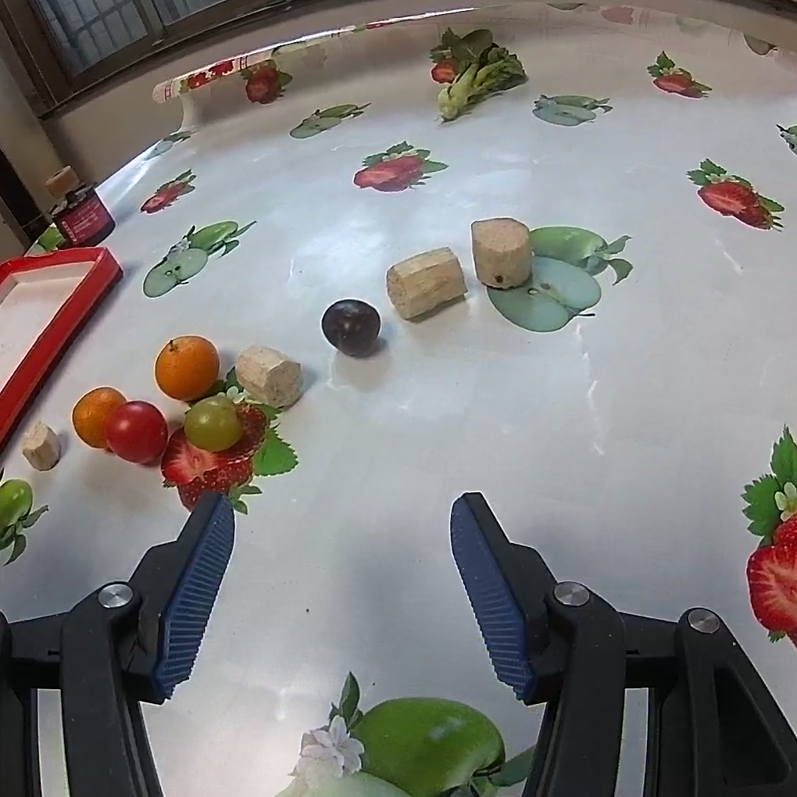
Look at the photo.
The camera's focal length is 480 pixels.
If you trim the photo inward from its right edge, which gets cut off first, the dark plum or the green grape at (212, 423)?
the dark plum
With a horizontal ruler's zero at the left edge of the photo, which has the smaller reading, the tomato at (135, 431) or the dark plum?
the tomato
